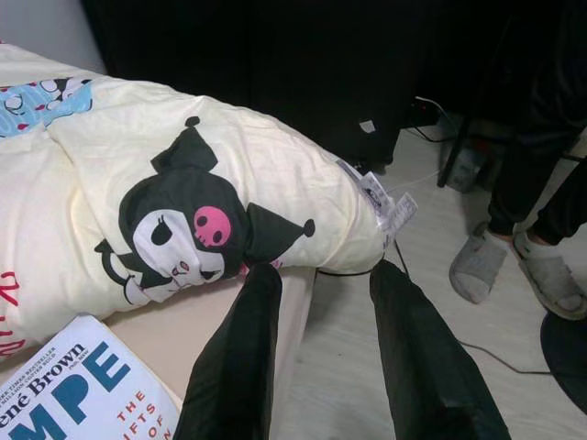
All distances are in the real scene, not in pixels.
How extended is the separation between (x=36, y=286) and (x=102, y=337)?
77mm

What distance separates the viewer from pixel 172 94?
479mm

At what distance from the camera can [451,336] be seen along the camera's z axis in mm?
74

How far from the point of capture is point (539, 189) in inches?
36.35

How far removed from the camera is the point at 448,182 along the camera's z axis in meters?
1.231

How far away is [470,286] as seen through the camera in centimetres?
95.8

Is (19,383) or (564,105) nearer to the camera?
(19,383)

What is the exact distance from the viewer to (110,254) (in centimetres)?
35.4

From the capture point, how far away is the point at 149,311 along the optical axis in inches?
16.41

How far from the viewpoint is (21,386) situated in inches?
13.31

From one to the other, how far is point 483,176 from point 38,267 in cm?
121.9

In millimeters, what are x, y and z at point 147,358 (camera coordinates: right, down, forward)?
(-158, 145, 388)

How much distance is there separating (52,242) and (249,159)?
20.8 cm

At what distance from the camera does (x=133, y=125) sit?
444 mm

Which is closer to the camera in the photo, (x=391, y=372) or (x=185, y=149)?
(x=391, y=372)

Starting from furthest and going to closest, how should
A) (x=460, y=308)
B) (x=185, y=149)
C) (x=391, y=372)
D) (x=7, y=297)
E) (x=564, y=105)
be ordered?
(x=460, y=308), (x=564, y=105), (x=185, y=149), (x=7, y=297), (x=391, y=372)

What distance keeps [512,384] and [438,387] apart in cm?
98.2

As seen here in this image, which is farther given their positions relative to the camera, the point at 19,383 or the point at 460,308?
the point at 460,308

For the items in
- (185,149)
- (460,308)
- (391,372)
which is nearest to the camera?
(391,372)

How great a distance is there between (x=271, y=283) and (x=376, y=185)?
1.512 feet

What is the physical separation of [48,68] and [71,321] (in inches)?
19.99

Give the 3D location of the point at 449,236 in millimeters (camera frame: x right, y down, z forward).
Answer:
(456, 44, 1106)

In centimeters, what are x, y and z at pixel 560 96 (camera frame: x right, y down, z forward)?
(56.3, -26.7, 78.6)
